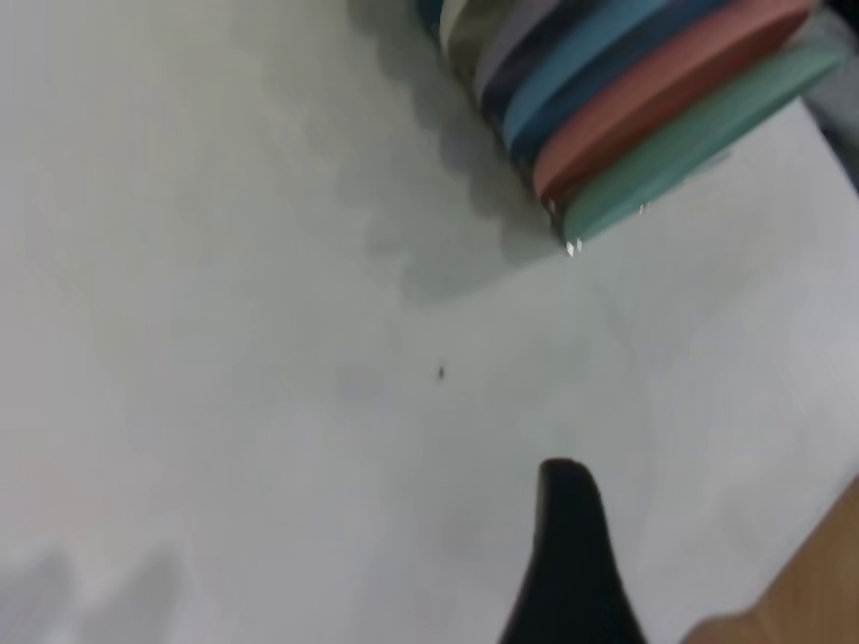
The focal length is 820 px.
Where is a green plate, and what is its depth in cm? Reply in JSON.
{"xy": [699, 133], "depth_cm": 45.6}
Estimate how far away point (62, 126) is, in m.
0.45
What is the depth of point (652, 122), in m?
0.46
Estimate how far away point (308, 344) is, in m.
0.48
